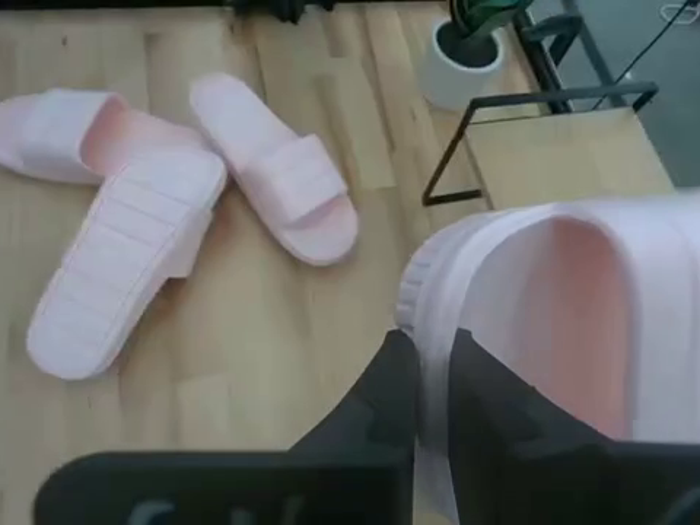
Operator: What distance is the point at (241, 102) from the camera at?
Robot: 51.8 cm
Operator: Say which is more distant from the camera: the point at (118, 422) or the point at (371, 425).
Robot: the point at (118, 422)
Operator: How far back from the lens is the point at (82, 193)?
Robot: 52.8 cm
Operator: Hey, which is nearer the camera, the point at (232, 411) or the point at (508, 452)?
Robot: the point at (508, 452)
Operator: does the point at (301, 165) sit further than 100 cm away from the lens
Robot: nope
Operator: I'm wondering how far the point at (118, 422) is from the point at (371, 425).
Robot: 45.5 cm
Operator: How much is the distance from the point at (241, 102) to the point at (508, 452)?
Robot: 51.7 cm
